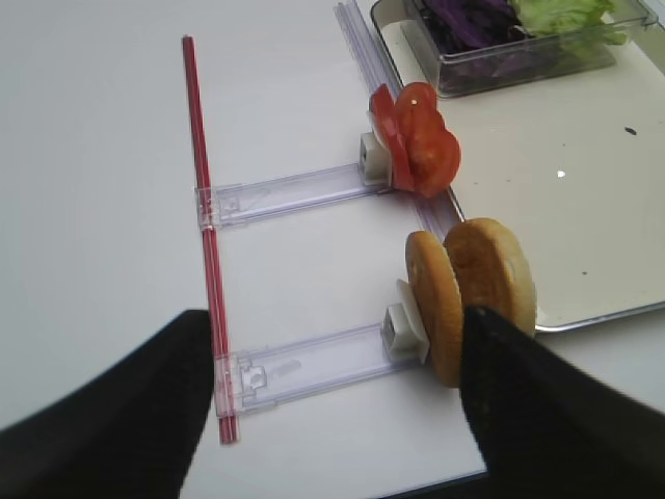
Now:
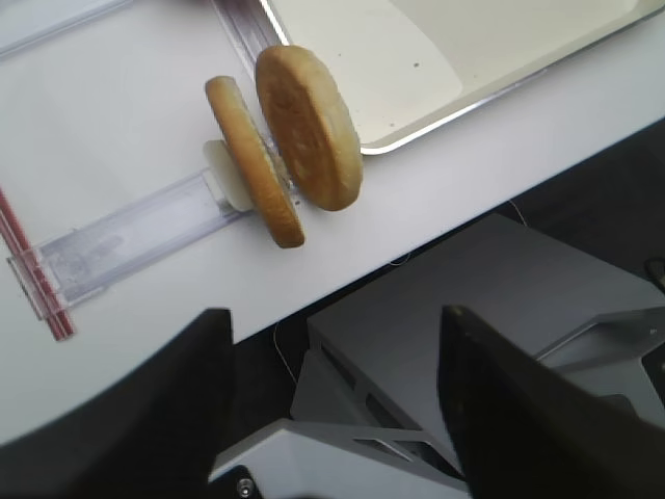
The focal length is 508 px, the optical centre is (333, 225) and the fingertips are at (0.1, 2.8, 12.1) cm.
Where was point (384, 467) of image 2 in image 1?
out of view
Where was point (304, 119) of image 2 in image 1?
[487, 269]
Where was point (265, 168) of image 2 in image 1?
[453, 288]
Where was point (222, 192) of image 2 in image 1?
[406, 322]
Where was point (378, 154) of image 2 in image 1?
[546, 332]
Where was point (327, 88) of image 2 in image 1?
[512, 243]
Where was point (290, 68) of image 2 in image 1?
[481, 228]
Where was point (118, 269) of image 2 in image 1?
[290, 391]
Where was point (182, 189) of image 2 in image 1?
[360, 334]
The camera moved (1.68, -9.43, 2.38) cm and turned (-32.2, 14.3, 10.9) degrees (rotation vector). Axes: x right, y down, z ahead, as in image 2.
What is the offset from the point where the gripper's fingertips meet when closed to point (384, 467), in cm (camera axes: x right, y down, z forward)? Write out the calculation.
Match in image 1: out of view, so can't triangulate
Depth ≈ 28.6 cm
Right of the camera = (x − centre x) × depth / focal length = (384 − 333) × 28.6 / 508 = 2.9 cm
Down from the camera = (y − centre y) × depth / focal length = (467 − 225) × 28.6 / 508 = 13.6 cm
Offset = (right, down, depth) − fingertips = (2.9, 13.6, 28.6) − (0.1, 2.8, 12.1) = (2.8, 10.8, 16.5) cm
Is that point where the fingertips would close? no
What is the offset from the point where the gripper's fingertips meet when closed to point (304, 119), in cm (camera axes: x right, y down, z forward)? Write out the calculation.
Match in image 1: (487, 269)
Lens distortion: small
Without the rotation = (487, 269) rotated by (32.2, -14.3, -10.9) degrees = (341, -53)
Disparity in y = -53 − 119 = -172 px
Pixels from centre = -53 − 225 = -278 px
Depth = (focal length × move down − pixels from centre × move ahead) / disparity = (508 × (-9.43) − (-278) × 2.38) / (-172) = (-4790.44 − (-661.64)) / (-172) = -4128.8 / (-172) = 24.0 cm
Right of the camera = (x − centre x) × depth / focal length = (304 − 333) × 24.0 / 508 = -1.4 cm
Down from the camera = (y − centre y) × depth / focal length = (119 − 225) × 24.0 / 508 = -5.0 cm
Offset = (right, down, depth) − fingertips = (-1.4, -5.0, 24.0) − (0.1, 2.8, 12.1) = (-1.5, -7.8, 11.9) cm
Is that point where the fingertips would close? no
